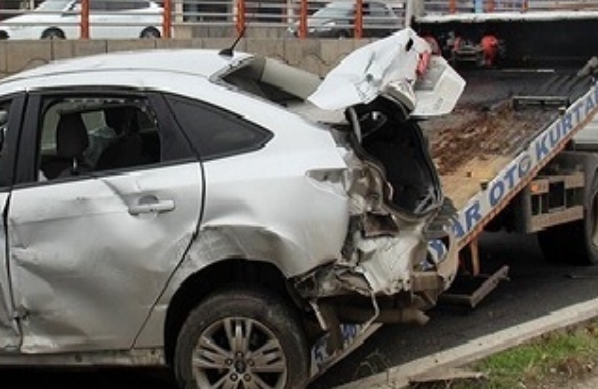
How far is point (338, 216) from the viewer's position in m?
4.66

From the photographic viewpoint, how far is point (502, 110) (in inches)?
348

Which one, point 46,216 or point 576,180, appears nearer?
point 46,216

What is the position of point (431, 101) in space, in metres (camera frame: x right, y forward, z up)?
(0.69, 5.55, 0.49)

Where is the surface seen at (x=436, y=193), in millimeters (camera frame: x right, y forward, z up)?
(744, 5748, 8)

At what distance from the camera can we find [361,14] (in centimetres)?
2476

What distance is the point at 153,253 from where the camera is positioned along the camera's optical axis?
463 cm

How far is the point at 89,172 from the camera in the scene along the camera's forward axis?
4.85 m

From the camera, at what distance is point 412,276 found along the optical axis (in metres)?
5.01

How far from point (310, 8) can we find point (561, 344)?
2054 cm

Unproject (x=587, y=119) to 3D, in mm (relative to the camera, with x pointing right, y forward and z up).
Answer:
(2229, 8298, 585)

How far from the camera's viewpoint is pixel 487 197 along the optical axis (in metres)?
6.69

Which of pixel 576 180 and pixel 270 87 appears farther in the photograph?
pixel 576 180

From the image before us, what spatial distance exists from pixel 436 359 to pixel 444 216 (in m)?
0.79

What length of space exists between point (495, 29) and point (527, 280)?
272cm

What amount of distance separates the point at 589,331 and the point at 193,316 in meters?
2.68

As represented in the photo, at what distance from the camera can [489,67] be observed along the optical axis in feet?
32.6

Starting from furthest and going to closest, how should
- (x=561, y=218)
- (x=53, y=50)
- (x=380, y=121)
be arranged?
1. (x=53, y=50)
2. (x=561, y=218)
3. (x=380, y=121)

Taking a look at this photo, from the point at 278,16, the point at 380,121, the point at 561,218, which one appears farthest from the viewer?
the point at 278,16

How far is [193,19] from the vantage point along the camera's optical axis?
29300 mm

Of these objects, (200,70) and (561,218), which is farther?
(561,218)

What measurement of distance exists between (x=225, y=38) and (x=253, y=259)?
61.9ft

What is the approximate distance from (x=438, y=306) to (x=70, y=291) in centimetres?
335
